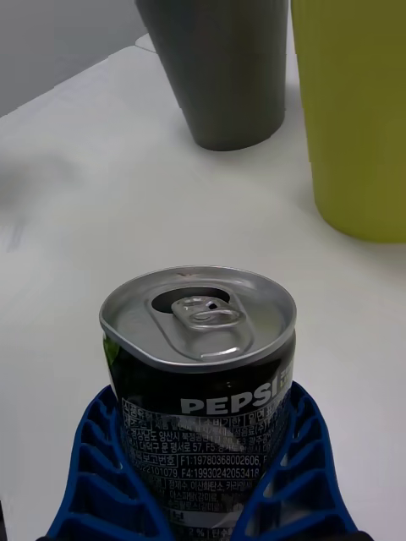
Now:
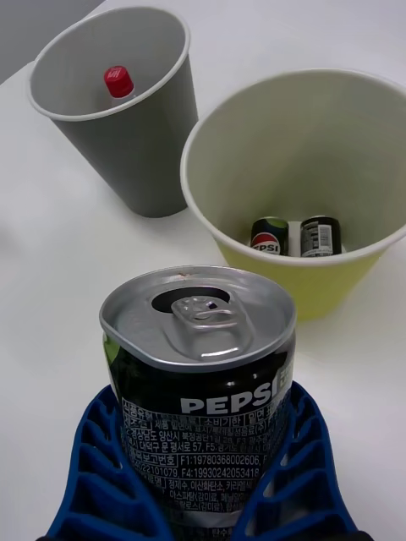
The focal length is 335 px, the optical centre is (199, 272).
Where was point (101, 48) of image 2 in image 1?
out of view
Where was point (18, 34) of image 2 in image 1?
[117, 23]
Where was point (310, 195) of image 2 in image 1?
out of view
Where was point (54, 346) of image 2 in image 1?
[97, 259]
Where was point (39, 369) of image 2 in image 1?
[77, 280]
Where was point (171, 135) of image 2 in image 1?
[259, 27]
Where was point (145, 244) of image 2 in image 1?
[212, 172]
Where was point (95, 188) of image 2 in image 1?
[165, 131]
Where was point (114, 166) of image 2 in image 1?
[193, 64]
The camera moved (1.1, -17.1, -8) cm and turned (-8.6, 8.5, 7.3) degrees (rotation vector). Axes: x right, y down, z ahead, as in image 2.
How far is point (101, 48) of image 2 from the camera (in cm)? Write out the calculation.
Same point in image 1: out of view, so can't triangulate
Estimated depth: about 46.6 cm
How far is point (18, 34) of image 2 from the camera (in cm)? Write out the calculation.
Same point in image 1: (117, 23)
Lens distortion: too large to triangulate
Estimated depth: about 82.9 cm
